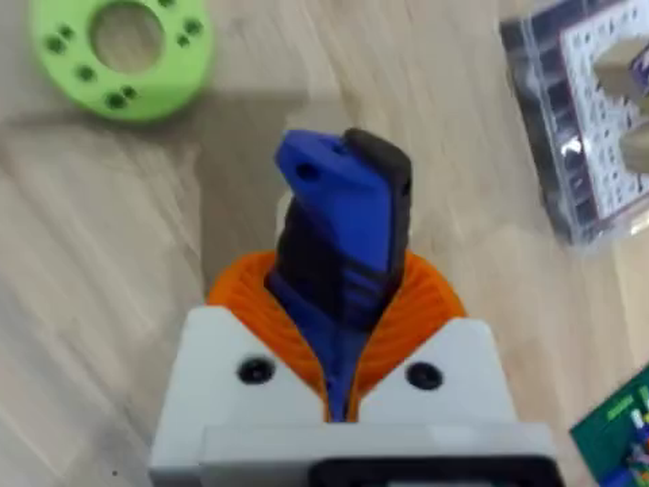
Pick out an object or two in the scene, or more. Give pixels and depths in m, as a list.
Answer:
- screwdriver (340,257): 0.179 m

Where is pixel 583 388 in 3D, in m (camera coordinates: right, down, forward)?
(0.254, 0.143, 0.488)

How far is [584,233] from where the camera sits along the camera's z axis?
15.14 inches

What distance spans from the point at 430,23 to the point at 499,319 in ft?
0.808

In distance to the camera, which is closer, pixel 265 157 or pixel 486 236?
pixel 265 157

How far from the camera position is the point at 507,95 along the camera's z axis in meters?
0.361

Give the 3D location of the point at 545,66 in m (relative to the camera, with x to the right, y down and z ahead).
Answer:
(0.147, -0.117, 0.327)

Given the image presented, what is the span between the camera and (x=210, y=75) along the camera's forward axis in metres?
0.292

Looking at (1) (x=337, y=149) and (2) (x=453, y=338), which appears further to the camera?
(1) (x=337, y=149)

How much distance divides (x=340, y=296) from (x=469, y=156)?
23.1cm

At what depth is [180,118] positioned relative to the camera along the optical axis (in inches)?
11.59

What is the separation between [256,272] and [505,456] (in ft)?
0.341

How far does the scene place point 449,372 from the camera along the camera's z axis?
0.132m

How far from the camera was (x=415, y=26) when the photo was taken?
32.3cm

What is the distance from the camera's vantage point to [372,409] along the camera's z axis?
12.2cm

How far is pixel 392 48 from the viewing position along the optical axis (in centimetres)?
32.3

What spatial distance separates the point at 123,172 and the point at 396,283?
19.5cm

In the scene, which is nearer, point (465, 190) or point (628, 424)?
point (465, 190)
